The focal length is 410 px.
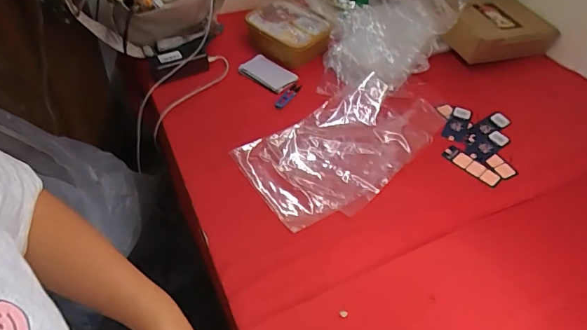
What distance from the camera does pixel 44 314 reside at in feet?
0.937

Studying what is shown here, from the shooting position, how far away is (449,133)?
0.922m

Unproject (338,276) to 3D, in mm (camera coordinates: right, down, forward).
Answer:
(73, 182, 667)

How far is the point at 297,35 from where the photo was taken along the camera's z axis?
3.418 feet

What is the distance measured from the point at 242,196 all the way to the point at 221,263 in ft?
0.465

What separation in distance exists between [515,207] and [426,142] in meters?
0.218

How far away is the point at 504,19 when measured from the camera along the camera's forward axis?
116.1cm

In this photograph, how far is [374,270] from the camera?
0.677 meters

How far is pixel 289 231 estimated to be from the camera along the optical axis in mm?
715

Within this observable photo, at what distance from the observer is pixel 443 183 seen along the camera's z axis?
32.43 inches

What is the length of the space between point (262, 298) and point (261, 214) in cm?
15.2

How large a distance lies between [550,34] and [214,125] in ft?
3.059

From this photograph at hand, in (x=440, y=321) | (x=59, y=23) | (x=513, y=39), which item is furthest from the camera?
(x=513, y=39)

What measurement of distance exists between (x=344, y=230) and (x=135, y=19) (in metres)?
0.683

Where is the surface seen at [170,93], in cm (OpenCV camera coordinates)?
(-28.9, -16.8, 95.2)

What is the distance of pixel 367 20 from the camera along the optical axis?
3.486 feet

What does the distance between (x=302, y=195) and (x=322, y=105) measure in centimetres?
24.1

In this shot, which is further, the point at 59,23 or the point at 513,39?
the point at 513,39

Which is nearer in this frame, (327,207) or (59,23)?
(327,207)

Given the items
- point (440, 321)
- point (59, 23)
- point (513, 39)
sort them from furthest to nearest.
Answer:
point (513, 39), point (59, 23), point (440, 321)

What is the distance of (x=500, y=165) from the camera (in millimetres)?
861

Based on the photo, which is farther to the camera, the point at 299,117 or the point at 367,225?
the point at 299,117

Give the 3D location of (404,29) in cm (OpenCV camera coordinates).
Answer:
(28.2, -34.5, 103.5)
